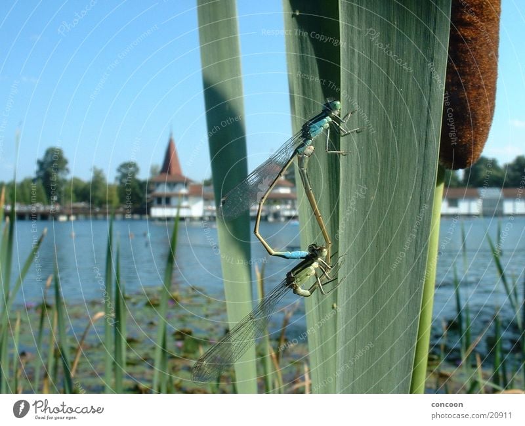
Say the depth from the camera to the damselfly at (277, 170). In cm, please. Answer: About 10.8cm
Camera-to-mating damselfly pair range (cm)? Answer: About 10.6cm
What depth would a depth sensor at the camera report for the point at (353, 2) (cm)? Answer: About 9.4cm
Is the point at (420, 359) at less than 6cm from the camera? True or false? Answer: False
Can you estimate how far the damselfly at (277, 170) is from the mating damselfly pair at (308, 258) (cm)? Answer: About 1.4cm
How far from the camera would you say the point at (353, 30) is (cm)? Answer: About 9.3cm
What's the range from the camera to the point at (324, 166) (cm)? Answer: About 10.1cm
